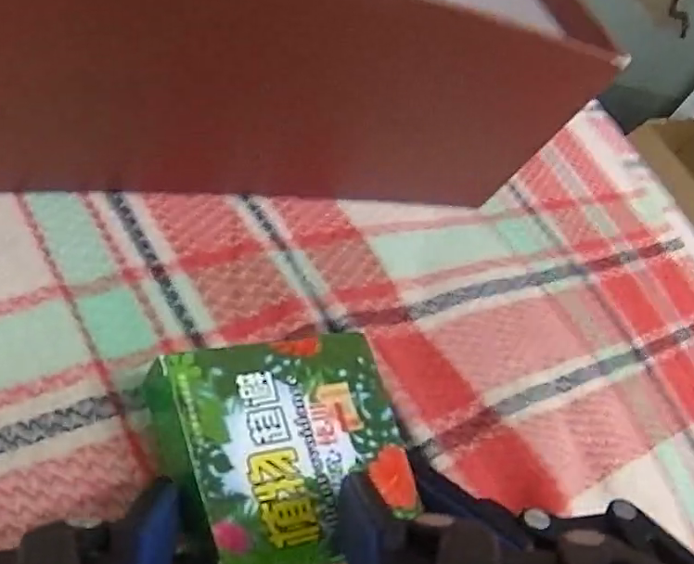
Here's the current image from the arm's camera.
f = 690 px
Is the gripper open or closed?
Open, around a box
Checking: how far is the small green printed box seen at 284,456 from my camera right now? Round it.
~16 cm
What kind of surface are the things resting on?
A checked cloth
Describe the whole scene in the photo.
A green box printed with Chinese characters and red flowers sits on a red, white, green and black checked cloth, between the dark fingers of a gripper. A large reddish-brown box is above it at the top of the view. Part of a brown cardboard box can be seen at the right edge.
